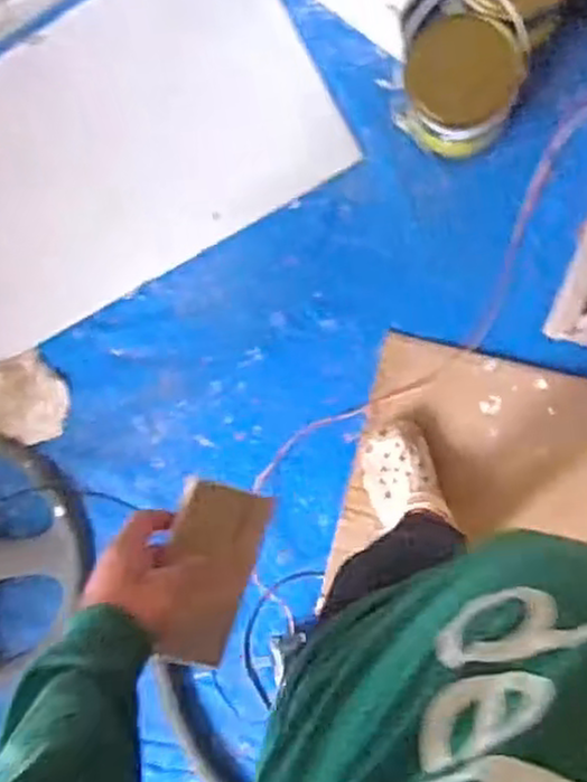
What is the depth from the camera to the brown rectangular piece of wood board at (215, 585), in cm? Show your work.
Edges: (232, 486), (175, 662)
Actual size across the view ≈ 15.5 cm
Size in the image = √((232 - 175)² + (662 - 486)²) = 185 px
Focal length ≈ 820 px
Distance = focal length · actual size / size in the image = 820 · 15.5 / 185 = 68.7 cm
